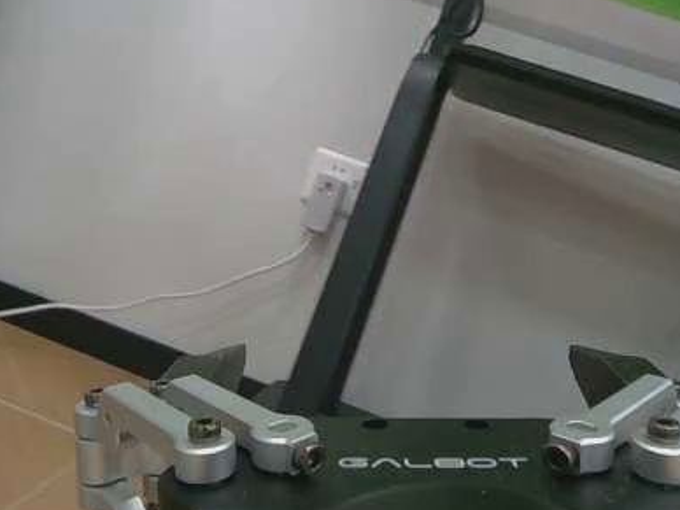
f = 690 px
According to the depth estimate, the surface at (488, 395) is 103 centimetres from the camera.
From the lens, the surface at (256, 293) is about 109 centimetres away.
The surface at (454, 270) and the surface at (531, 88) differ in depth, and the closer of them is the surface at (531, 88).
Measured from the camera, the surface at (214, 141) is 108 centimetres away.
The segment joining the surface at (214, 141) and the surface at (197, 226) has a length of 14 centimetres.
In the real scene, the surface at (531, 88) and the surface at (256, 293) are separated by 54 centimetres, point to point.
